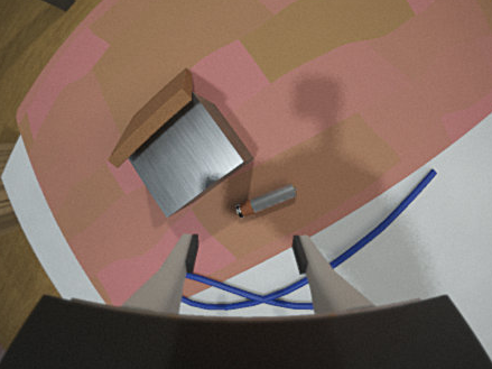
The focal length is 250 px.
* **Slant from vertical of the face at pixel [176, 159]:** 90°
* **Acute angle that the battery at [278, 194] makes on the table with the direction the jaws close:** 25°
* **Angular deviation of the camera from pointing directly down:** 12°
